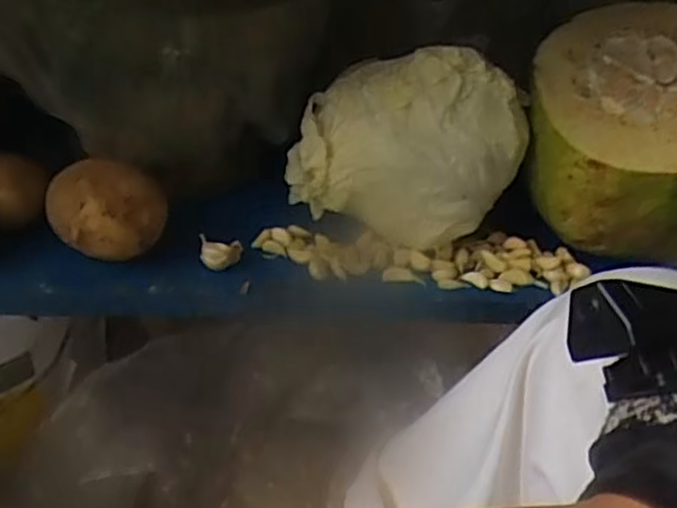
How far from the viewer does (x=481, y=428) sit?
1.437 feet

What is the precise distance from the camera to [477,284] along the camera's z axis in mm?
518

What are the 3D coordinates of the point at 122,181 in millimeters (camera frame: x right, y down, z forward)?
(-150, -50, 476)

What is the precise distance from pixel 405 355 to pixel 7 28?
1.349 ft

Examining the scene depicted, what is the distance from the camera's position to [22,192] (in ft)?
1.594

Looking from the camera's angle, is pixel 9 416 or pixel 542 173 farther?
pixel 9 416

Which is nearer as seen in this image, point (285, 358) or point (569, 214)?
point (569, 214)

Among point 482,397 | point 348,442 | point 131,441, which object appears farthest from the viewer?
point 348,442

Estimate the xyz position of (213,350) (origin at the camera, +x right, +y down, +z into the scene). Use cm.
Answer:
(-11.4, 8.8, 62.7)

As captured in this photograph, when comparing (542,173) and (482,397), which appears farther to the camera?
(542,173)

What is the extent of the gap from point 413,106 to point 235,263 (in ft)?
0.558

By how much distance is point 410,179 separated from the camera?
0.494 meters

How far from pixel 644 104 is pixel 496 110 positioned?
108 millimetres

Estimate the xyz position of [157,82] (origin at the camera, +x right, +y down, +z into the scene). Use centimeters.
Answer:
(-12.1, -11.4, 45.7)

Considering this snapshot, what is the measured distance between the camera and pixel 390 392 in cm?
63.4

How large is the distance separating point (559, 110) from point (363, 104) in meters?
0.141

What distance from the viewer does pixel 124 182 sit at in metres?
0.476

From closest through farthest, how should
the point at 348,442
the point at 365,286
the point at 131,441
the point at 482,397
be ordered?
the point at 482,397 < the point at 365,286 < the point at 131,441 < the point at 348,442

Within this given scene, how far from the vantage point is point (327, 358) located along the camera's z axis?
633 mm

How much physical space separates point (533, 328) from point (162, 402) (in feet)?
1.178

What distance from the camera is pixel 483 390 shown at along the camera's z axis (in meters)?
0.441

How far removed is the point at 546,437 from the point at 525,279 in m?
0.173

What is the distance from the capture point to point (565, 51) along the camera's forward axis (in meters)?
0.528
